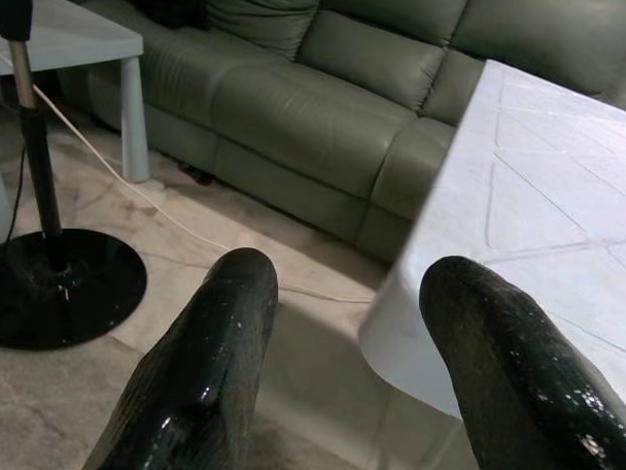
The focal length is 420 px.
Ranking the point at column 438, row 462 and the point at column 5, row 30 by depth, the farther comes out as the point at column 438, row 462.
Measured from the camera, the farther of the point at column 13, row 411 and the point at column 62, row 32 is the point at column 62, row 32.
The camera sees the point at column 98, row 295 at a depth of 36.4 in.
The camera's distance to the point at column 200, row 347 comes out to 2.4 in.
